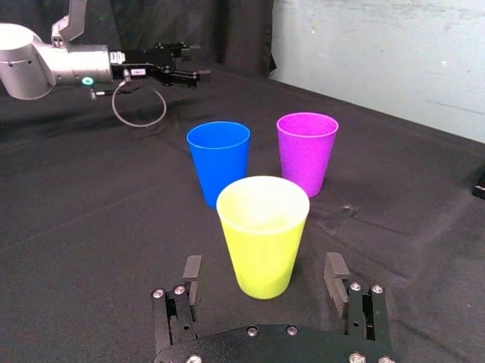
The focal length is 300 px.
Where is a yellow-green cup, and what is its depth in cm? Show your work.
Location: (261, 209)
Endpoints: (240, 287), (271, 176)
Apparent size = √((271 − 240)² + (287 − 176)²) = 115 px
Real size ≈ 9.3 cm
Depth = focal length × real size ÷ apparent size = 300 × 9.3 ÷ 115 = 24.3 cm
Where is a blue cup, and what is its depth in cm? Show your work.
Location: (211, 140)
Endpoints: (196, 169), (248, 154)
Apparent size = √((248 − 196)² + (169 − 154)²) = 54 px
Real size ≈ 5.4 cm
Depth = focal length × real size ÷ apparent size = 300 × 5.4 ÷ 54 = 30.0 cm
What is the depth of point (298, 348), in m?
0.11
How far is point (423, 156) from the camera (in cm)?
40.9
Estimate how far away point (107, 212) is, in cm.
33.3
